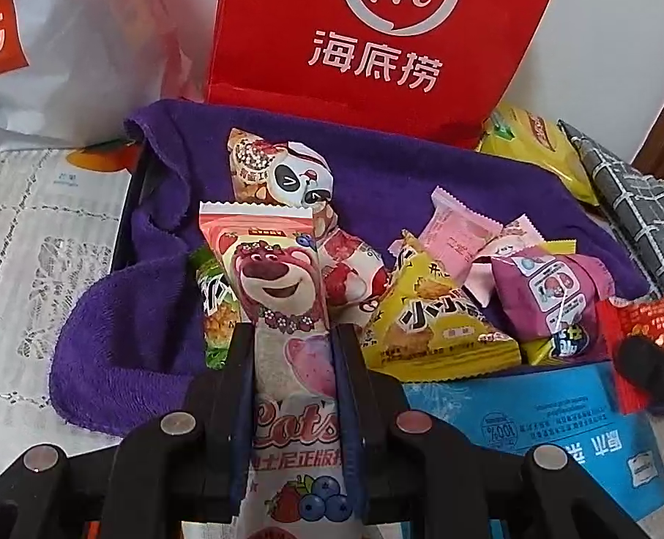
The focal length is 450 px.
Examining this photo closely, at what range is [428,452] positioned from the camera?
75mm

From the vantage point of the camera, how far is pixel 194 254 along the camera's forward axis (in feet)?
0.665

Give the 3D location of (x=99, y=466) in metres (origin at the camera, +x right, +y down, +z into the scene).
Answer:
(-0.043, 0.039, 0.071)

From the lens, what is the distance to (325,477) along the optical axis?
91 millimetres

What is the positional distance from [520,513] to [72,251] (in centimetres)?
23.4

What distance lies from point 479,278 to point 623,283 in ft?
0.451

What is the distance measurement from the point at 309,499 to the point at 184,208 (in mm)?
191

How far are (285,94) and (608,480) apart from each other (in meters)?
0.301

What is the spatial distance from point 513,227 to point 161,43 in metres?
0.282

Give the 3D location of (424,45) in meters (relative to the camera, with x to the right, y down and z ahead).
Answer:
(0.067, -0.153, 0.280)

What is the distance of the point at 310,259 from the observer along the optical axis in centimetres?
13.1

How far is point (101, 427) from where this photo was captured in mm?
159

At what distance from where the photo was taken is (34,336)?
0.177 metres

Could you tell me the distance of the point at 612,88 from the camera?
495mm

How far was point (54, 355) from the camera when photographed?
15.8cm

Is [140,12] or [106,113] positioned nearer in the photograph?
[140,12]

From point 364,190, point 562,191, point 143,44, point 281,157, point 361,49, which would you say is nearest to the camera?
point 281,157

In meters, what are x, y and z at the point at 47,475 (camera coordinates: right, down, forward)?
(-0.047, 0.037, 0.060)

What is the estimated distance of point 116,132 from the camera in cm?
27.4

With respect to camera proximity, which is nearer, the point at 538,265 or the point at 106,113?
the point at 538,265

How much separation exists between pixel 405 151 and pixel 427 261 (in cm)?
15.2

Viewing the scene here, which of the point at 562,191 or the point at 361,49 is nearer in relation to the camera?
the point at 361,49

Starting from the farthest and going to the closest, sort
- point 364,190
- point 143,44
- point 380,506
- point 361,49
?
point 364,190, point 361,49, point 143,44, point 380,506
